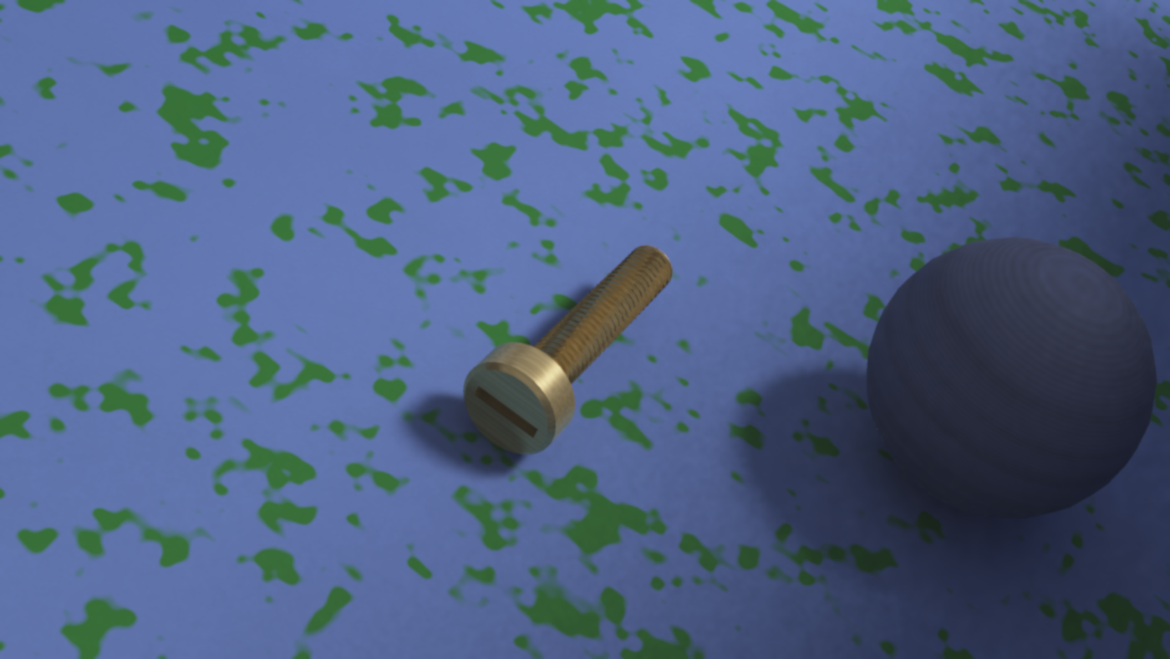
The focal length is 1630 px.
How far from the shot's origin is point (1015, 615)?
246 millimetres

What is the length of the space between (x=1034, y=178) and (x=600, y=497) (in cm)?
14.4

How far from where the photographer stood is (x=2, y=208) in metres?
0.230

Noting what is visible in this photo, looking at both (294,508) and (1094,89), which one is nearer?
(294,508)

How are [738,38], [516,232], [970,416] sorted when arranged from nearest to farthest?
[970,416] → [516,232] → [738,38]

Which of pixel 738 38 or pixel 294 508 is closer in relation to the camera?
pixel 294 508

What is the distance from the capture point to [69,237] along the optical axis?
0.757ft

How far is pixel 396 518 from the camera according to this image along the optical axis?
8.57 inches

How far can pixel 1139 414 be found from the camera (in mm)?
235

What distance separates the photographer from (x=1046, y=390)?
228 mm

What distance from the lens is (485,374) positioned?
8.87 inches

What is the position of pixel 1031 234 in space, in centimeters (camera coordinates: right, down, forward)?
(8.7, -1.9, 31.8)

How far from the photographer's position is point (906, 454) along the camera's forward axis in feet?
0.796

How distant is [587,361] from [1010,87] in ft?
0.519

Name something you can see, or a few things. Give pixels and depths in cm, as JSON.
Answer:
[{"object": "ball", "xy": [1011, 378], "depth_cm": 22.8}]

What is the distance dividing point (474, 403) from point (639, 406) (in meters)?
0.030

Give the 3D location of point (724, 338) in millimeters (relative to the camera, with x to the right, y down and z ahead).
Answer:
(23, 1, 265)

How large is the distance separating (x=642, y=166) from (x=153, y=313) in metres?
0.097
